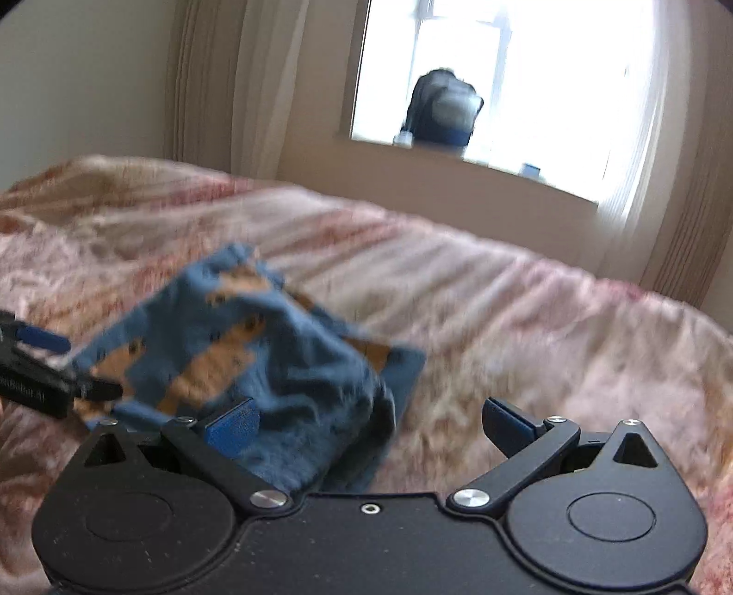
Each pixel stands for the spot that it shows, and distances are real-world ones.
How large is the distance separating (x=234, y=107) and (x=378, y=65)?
859mm

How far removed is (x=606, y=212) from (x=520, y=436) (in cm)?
154.5

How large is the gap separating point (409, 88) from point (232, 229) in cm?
209.7

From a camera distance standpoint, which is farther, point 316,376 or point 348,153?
point 348,153

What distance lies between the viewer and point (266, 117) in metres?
1.61

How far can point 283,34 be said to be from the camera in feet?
4.56

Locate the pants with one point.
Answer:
(256, 348)

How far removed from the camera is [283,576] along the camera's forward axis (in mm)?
37

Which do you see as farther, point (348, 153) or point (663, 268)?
point (348, 153)

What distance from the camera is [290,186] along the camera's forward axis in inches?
72.29

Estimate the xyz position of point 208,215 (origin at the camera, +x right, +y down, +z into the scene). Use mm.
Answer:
(-224, -119, 443)

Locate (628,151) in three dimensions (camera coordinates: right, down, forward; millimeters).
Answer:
(1092, -635, 1039)

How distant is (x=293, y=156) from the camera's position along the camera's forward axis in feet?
5.80

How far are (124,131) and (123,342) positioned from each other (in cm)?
233.5

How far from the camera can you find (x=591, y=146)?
1662 mm

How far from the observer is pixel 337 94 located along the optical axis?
1547 mm

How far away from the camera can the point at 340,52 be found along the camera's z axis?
1.44 meters

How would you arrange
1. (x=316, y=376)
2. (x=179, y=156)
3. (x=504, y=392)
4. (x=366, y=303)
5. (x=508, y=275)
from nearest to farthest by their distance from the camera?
(x=316, y=376)
(x=504, y=392)
(x=366, y=303)
(x=508, y=275)
(x=179, y=156)
